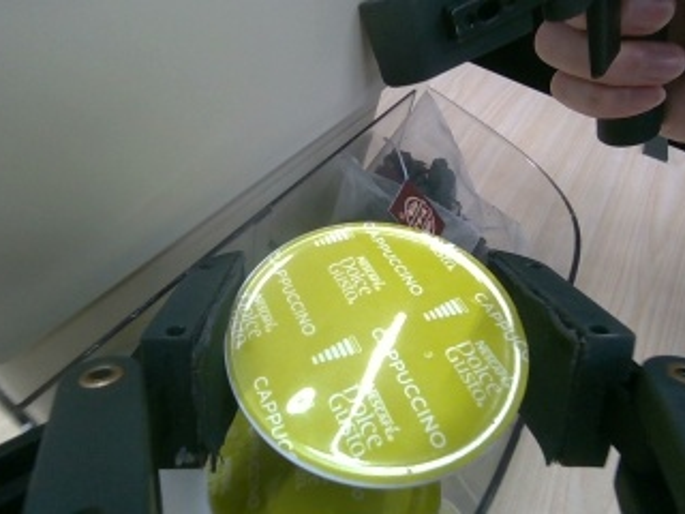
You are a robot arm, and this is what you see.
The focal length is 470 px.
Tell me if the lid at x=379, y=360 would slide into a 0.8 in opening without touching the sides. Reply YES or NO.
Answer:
NO.
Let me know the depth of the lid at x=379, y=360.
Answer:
That's 2.8 in.
